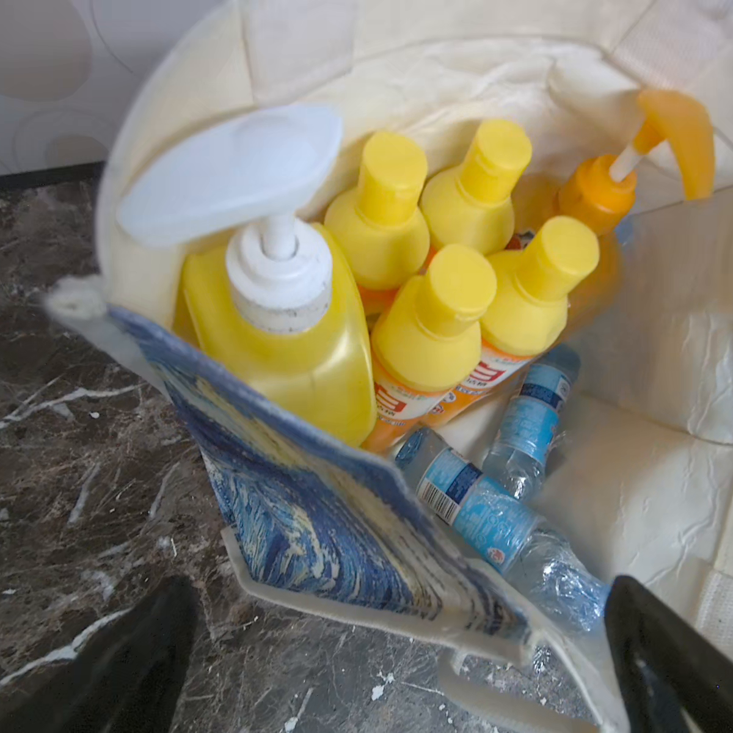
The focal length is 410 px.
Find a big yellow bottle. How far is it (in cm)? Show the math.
Location: (427, 337)
Edge pixels: (385, 313), (456, 384)
Span in the image = sqrt((456 - 385)**2 + (384 - 313)**2) = 100 px
Actual span ~ 4.4 cm
Distance from the camera = focal length * actual span / span in the image = 410 * 4.4 / 100 = 18.0 cm
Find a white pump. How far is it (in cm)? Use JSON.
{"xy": [244, 171], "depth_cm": 9.5}
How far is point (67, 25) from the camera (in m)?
0.328
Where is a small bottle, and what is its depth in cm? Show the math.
Location: (517, 456)
Edge pixels: (507, 407), (556, 428)
Span in the image = sqrt((556 - 507)**2 + (428 - 407)**2) = 53 px
Actual span ~ 4.4 cm
Distance from the camera = focal length * actual span / span in the image = 410 * 4.4 / 53 = 34.0 cm
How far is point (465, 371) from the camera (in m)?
0.190
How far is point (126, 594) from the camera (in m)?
0.295
